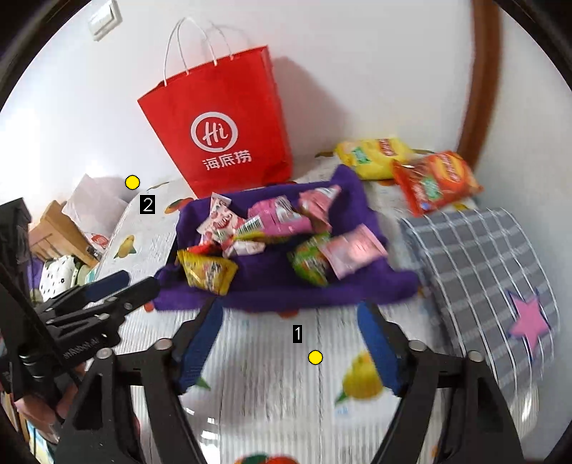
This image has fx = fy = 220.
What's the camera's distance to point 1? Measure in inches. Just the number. 9.5
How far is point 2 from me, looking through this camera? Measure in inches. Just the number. 21.1
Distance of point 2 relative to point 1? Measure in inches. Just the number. 26.9
